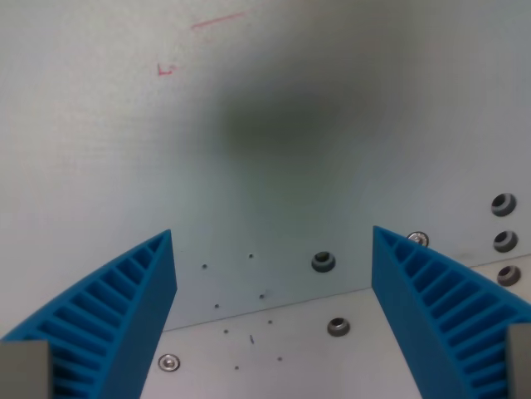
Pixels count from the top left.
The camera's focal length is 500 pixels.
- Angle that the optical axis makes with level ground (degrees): 68
